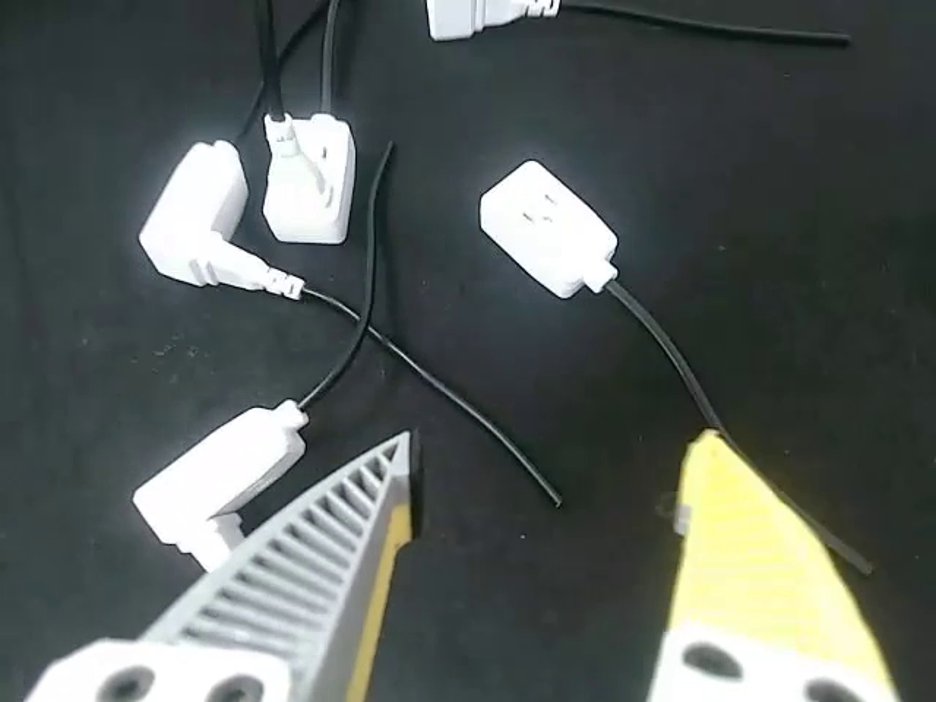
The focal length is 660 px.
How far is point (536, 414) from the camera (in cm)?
24.3
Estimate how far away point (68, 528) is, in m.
0.23
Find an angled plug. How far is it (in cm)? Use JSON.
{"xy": [199, 212], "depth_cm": 24.8}
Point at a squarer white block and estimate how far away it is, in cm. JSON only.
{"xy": [310, 176], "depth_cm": 25.5}
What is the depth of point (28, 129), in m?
0.30
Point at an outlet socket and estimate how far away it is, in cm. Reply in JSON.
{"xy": [547, 225], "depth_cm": 24.8}
